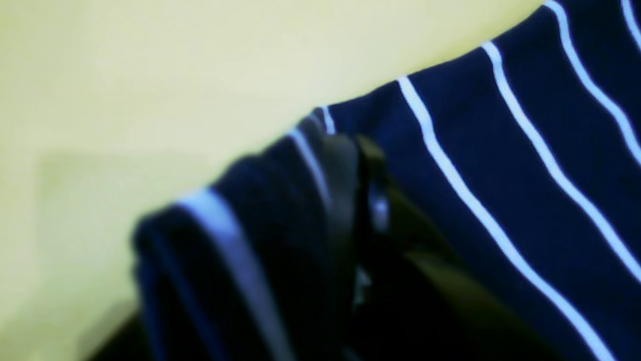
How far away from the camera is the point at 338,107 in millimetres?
141

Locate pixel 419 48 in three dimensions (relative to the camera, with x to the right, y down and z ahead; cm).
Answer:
(3.2, -4.3, 15.3)

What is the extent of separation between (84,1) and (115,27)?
0.038 ft

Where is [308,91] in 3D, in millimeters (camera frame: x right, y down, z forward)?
(-3, -27, 141)

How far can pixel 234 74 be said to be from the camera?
5.40 inches

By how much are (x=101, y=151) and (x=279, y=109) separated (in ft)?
0.161

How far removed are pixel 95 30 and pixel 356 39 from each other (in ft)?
0.254

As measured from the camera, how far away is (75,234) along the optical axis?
0.377ft

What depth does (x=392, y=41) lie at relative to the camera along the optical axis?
0.502 feet

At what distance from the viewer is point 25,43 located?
12.8 cm

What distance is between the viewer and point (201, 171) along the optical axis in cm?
12.5

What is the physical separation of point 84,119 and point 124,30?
0.096ft

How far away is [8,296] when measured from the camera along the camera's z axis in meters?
0.108

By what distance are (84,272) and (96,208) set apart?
0.053 feet

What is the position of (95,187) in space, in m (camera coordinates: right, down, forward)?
(-0.057, 0.002, 0.119)

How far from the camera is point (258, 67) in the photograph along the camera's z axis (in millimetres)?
140

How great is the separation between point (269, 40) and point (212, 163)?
4.4 cm

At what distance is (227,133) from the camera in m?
0.131
